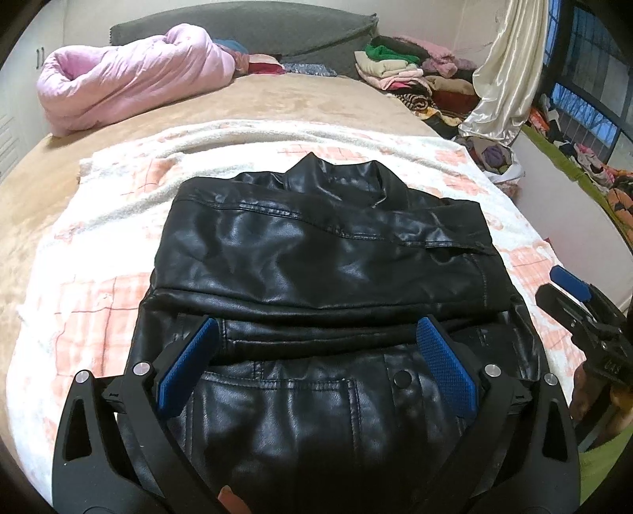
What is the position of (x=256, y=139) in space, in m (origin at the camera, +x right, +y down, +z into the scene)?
(-0.121, -0.227, 0.447)

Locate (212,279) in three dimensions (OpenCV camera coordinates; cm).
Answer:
(-8.7, 2.3, 19.0)

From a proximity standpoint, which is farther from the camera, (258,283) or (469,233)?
(469,233)

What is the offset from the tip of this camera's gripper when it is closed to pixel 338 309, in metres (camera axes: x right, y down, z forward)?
(0.018, 0.013, 0.066)

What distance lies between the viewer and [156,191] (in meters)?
0.29

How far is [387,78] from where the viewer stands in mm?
1246

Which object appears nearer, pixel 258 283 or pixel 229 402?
pixel 229 402

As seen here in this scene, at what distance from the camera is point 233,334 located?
0.575 feet

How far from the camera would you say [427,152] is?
60.0cm

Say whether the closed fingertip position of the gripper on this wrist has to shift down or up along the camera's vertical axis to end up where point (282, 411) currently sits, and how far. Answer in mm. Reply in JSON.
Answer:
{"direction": "down", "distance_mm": 83}

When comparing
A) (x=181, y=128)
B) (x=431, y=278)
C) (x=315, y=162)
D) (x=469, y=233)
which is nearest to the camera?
(x=431, y=278)

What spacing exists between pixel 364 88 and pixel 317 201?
4.488 ft

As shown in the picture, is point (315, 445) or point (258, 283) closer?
point (315, 445)

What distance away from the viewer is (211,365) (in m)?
0.17

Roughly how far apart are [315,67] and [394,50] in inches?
23.48

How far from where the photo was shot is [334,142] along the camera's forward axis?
1.644 feet

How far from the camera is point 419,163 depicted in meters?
0.52

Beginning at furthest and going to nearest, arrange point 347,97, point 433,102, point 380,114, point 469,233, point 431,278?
point 433,102 > point 347,97 > point 380,114 > point 469,233 > point 431,278

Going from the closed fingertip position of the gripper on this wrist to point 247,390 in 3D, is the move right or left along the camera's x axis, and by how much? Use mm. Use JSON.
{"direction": "left", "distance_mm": 52}

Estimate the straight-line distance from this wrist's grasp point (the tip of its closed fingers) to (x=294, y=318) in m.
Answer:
0.06

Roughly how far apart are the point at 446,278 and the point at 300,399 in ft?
0.63

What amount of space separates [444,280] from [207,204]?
10.67 inches

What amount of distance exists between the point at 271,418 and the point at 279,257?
13.9 centimetres

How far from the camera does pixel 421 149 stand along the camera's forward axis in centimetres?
60.7

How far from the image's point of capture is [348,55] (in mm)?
1437

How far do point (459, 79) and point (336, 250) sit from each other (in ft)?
6.23

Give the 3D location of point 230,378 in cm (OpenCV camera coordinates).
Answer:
(-6.7, 9.9, 16.3)
